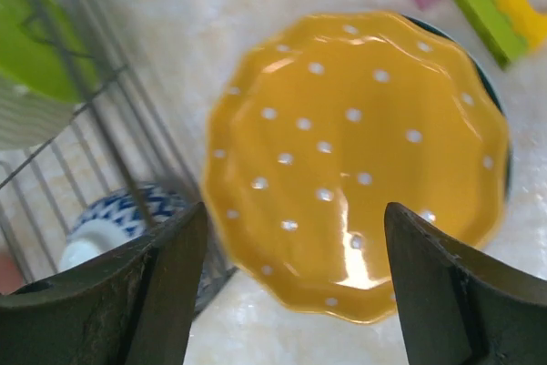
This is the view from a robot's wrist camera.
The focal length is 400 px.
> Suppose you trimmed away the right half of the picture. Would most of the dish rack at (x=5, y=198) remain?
yes
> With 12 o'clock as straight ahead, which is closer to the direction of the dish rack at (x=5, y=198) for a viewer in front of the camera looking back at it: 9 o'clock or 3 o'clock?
3 o'clock
